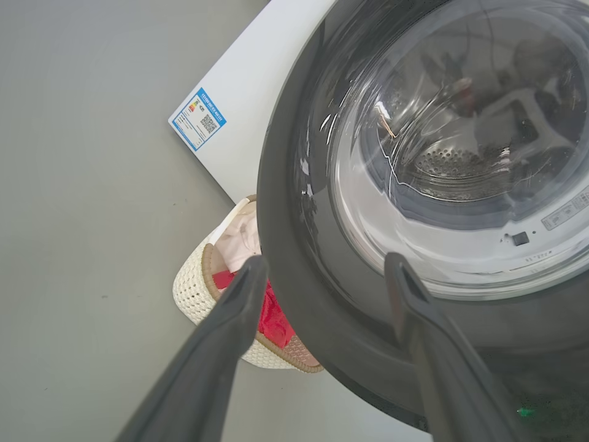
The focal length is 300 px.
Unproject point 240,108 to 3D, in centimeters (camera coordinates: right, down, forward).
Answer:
(-9.3, -19.4, 52.3)

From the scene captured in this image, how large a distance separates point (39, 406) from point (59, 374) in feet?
0.118

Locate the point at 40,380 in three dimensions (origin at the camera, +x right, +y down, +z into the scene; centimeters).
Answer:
(-30.0, 18.9, 37.3)

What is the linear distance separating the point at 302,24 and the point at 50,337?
20.57 inches

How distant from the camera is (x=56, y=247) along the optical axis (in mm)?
435

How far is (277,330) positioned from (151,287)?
0.216 m

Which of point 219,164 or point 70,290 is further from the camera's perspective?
point 219,164

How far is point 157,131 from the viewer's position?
61.2cm

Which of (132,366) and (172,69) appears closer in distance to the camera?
(132,366)

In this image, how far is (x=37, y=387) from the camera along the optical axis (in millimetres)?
370

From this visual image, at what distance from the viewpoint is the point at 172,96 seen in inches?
26.21

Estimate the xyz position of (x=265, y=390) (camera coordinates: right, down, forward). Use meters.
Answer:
(-0.054, 0.315, 0.573)

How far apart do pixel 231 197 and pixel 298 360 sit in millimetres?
346

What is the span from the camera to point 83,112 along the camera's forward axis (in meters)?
0.524

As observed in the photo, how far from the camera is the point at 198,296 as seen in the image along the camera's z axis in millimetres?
450

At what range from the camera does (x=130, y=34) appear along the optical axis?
0.647 metres

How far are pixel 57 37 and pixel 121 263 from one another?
41.6 cm

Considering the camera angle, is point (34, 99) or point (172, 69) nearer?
point (34, 99)

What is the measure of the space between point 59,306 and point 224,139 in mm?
354

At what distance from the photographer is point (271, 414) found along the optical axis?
0.561 m

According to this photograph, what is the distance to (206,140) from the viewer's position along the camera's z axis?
594mm
